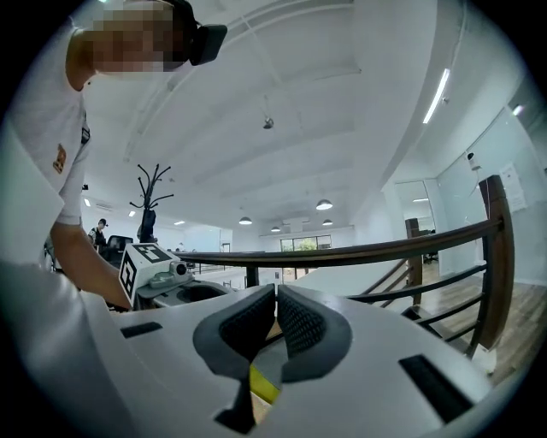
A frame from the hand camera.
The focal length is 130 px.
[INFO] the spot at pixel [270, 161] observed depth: 408 cm.
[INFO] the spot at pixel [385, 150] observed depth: 173 cm.
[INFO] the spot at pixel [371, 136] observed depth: 206 cm.
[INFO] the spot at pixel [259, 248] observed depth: 795 cm.
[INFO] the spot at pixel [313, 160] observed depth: 405 cm.
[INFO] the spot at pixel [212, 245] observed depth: 743 cm.
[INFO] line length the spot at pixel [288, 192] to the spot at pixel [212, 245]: 555 cm.
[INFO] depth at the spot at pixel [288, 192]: 585 cm.
